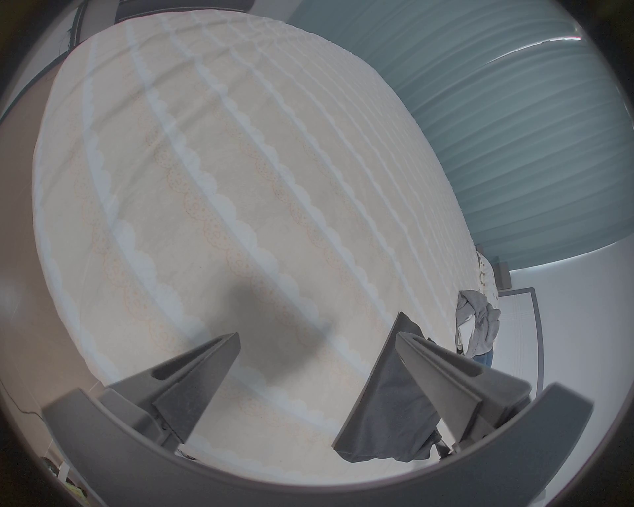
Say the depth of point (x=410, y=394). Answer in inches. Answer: 7.6 in
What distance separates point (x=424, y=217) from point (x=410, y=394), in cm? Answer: 38.3 cm
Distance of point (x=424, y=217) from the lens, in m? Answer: 0.382 m
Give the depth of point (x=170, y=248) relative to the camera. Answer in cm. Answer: 10.1 cm
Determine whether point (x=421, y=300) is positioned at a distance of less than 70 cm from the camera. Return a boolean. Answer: True
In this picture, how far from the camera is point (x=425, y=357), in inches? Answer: 2.4 in
